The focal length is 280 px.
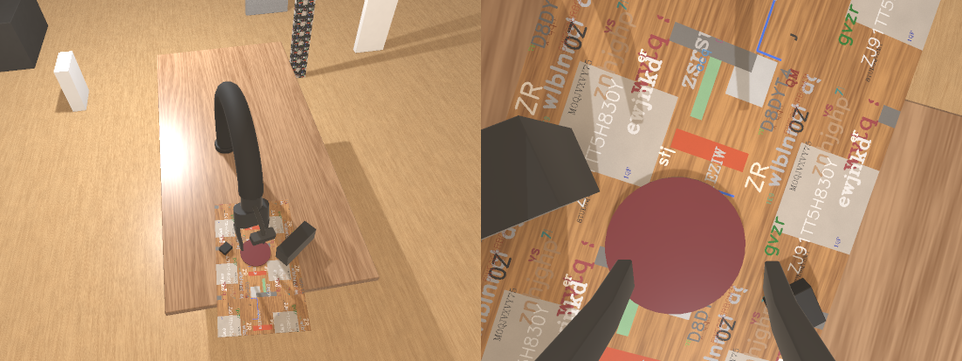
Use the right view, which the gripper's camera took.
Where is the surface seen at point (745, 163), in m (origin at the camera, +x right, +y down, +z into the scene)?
(0.017, -0.012, 0.209)

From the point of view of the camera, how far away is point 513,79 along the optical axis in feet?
0.620

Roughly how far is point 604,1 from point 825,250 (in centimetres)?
24.4

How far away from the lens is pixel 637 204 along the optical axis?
19.9 centimetres

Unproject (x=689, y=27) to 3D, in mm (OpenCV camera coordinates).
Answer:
(-23, -110, 196)

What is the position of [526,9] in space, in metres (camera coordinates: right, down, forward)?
(-0.134, -0.117, 0.186)

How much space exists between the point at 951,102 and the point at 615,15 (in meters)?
1.143

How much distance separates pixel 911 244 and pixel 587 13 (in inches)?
11.91

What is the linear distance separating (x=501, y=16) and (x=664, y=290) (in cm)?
22.0

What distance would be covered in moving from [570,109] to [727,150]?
11.4 cm

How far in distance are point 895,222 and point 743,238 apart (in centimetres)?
12.7

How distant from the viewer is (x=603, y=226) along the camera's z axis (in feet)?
0.662

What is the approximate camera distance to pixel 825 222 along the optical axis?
0.220 metres

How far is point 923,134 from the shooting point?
0.226 m

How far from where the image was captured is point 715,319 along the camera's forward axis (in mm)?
217

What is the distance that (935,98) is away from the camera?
93.6 centimetres

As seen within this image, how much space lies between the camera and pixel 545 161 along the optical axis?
0.465 ft

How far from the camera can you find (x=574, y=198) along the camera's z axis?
15.6cm
